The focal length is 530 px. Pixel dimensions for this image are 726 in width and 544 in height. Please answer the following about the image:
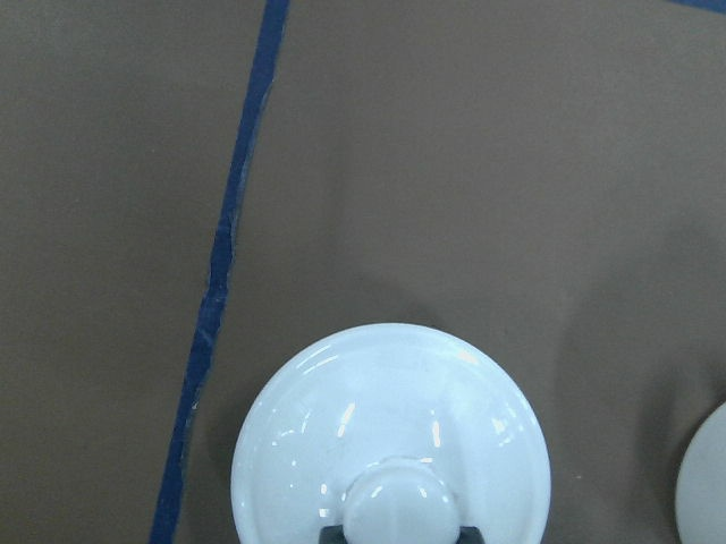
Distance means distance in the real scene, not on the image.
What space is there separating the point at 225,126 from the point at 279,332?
0.085 metres

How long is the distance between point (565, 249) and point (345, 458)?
0.121 m

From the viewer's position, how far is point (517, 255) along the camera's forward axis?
214mm

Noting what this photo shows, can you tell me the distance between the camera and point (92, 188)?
21.0 centimetres

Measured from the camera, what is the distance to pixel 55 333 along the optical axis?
207 millimetres

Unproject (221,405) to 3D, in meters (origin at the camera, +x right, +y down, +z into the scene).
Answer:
(-0.056, 0.051, 0.208)

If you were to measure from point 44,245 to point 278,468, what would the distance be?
130 millimetres

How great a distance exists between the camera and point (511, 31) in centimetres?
21.6

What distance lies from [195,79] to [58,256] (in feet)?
0.292

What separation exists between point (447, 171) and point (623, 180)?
0.073 meters

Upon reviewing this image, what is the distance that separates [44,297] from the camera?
8.18 inches

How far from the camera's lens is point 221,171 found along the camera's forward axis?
0.211 metres

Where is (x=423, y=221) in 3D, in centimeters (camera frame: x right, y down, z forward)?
(2.4, -2.2, 21.3)

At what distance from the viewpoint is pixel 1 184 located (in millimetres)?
209

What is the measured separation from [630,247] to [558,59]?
0.083 meters

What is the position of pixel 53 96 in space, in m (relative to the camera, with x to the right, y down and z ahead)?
(-0.124, -0.072, 0.211)

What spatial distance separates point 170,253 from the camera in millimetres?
209

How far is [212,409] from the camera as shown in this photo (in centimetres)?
20.8
